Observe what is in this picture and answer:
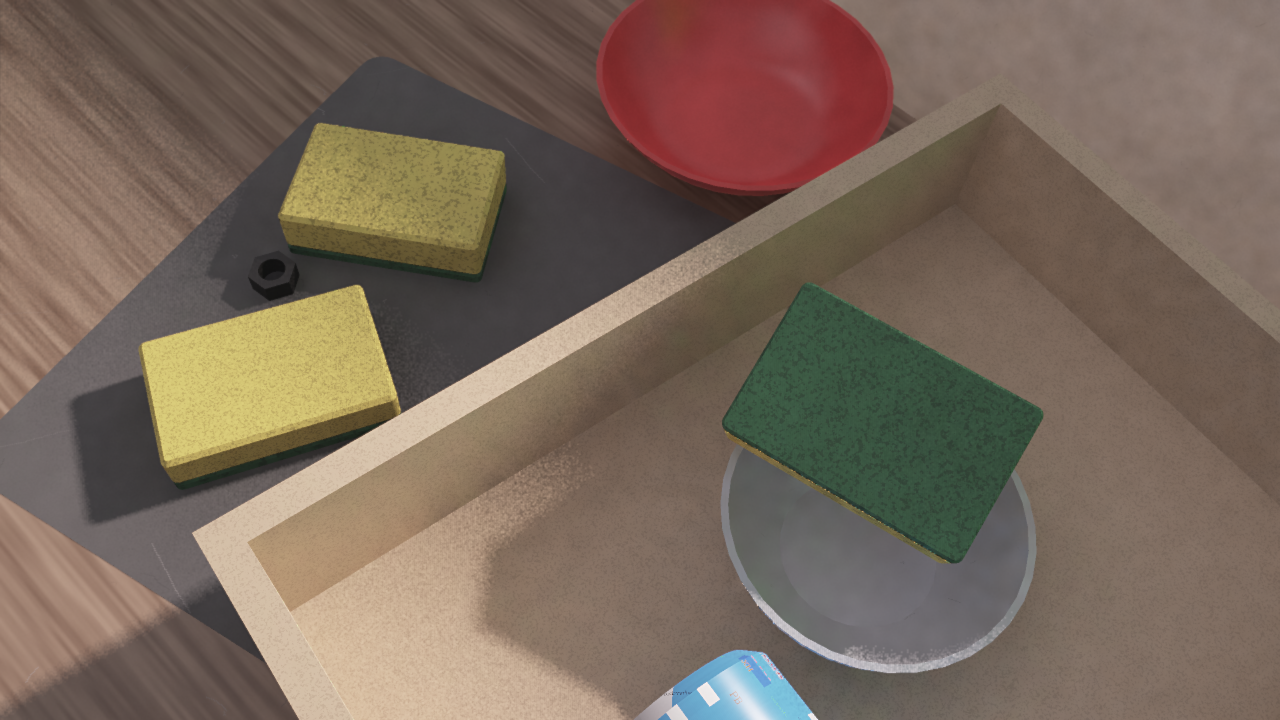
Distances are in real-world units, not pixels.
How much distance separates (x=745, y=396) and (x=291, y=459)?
202 millimetres

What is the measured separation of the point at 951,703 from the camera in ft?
1.474

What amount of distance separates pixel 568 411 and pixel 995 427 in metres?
0.171

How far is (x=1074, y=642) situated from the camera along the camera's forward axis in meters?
0.465

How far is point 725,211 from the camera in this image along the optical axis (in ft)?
1.890

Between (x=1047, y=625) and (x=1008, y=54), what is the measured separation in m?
0.569

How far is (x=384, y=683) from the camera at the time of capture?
0.441m

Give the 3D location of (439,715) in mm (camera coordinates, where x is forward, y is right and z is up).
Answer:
(436, -76, -135)

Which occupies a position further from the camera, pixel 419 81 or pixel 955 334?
pixel 419 81

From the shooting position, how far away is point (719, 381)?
0.520 metres

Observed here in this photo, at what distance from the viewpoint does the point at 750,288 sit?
1.641 feet

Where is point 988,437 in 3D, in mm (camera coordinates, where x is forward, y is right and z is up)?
(412, 125, -28)

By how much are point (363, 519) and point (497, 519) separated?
6.4cm

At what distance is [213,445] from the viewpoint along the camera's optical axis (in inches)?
18.34

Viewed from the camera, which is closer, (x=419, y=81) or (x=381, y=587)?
(x=381, y=587)

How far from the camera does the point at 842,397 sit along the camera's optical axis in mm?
421

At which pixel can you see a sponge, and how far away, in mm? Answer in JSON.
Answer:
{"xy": [881, 424], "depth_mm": 417}

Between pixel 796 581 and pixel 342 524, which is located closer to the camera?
pixel 342 524
